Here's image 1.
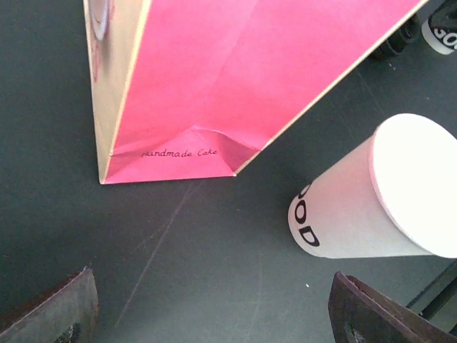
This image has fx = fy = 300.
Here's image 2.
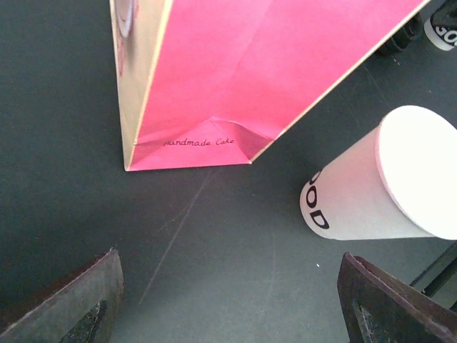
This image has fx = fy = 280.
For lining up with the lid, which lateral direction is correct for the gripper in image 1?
right
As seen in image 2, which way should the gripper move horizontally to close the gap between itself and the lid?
right
